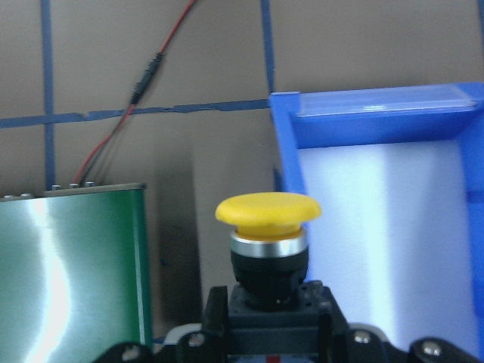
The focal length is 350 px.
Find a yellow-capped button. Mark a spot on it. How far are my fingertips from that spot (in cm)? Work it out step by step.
Where the fingertips would meet: at (269, 308), depth ≈ 16.0 cm
Yellow-capped button: at (273, 215), depth ≈ 13.2 cm
Ahead = object depth − fingertip depth = 13.2 − 16.0 = -2.8 cm
Right of the fingertips ≈ -0.1 cm
Down from the fingertips ≈ -4.5 cm
Distance = √(ahead² + right² + down²) = √((-2.8)² + (-0.1)² + (-4.5)²) = 5.3 cm
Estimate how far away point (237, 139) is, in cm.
37.2
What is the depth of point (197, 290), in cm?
36.3
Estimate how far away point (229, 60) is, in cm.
37.7
